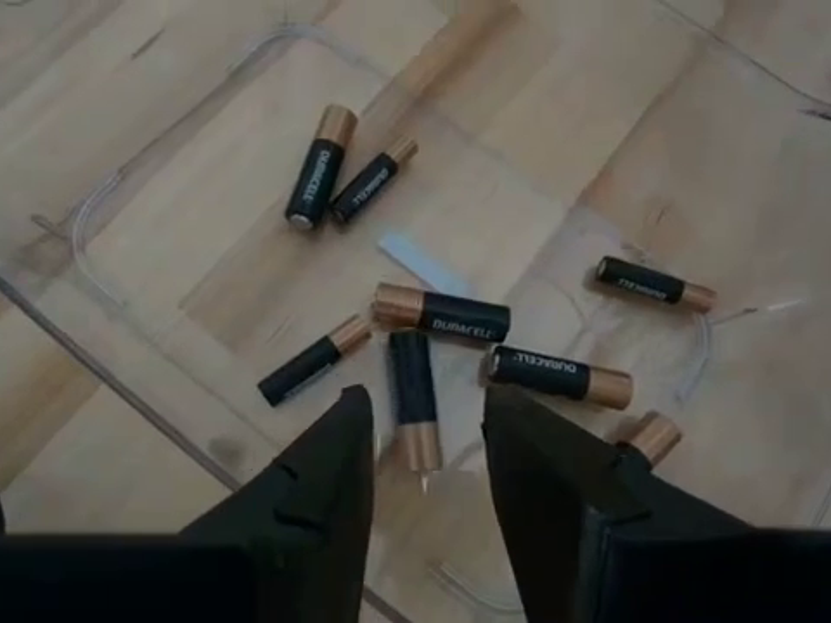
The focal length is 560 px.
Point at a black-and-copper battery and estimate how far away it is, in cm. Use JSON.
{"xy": [331, 348], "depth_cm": 20.2}
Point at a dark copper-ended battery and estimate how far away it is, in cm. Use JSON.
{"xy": [407, 308], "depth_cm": 20.1}
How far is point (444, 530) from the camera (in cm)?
19.8
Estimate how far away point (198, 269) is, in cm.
21.4
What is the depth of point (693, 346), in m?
0.22
